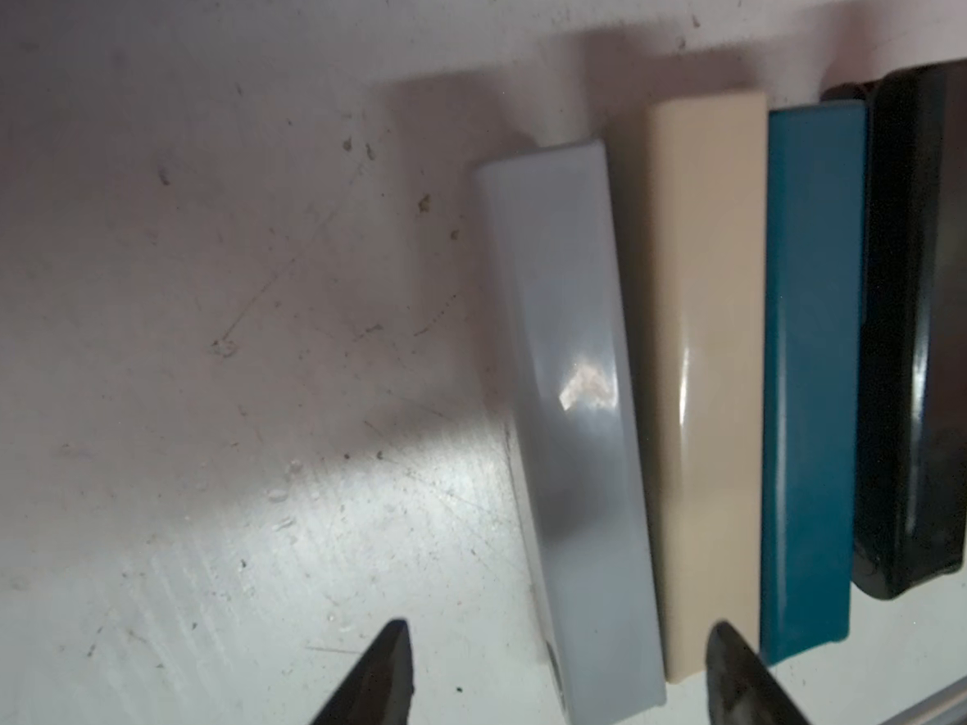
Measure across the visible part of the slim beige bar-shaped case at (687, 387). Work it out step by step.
True size ≈ 13.3 cm
Endpoints: (687, 99), (687, 676)
Size in the image = 676 - 99 = 577 px
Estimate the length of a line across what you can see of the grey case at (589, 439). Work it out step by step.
True size ≈ 2.7 cm
Endpoints: (519, 449), (635, 433)
Size in the image = √((635 - 519)² + (449 - 433)²) = 117 px
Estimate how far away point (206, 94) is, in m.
0.113
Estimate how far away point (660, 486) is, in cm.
13.4
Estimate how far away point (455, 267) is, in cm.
13.4
